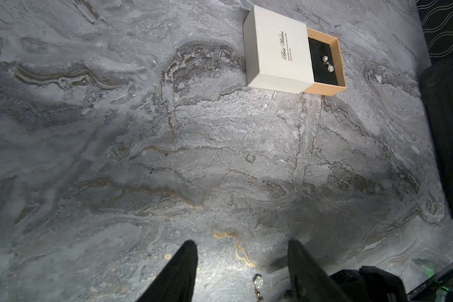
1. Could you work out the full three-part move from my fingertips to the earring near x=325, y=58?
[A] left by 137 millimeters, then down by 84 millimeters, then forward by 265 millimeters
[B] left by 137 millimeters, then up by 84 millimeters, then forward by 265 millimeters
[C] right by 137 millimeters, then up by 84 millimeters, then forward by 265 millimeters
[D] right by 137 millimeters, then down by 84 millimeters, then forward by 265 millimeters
C
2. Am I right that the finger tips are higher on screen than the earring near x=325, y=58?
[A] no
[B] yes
A
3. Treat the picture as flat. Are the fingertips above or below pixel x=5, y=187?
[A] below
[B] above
A
